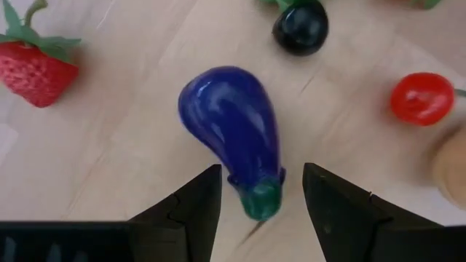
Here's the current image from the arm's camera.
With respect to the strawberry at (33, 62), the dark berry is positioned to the right in the frame.
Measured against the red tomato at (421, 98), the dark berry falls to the left in the image.
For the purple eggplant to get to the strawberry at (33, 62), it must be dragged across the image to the left.
